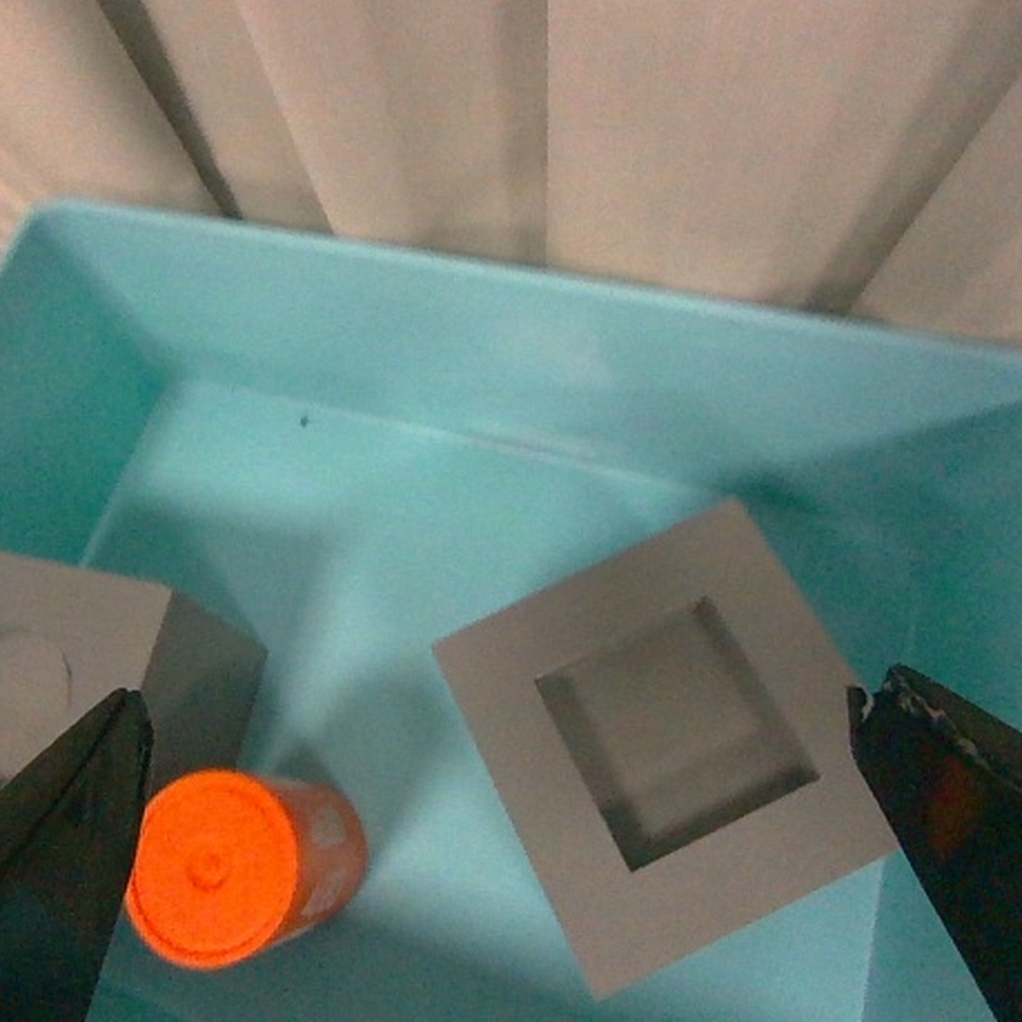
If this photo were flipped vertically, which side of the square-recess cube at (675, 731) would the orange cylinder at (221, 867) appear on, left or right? left
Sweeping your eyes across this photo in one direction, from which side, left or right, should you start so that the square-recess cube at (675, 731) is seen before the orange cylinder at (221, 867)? right
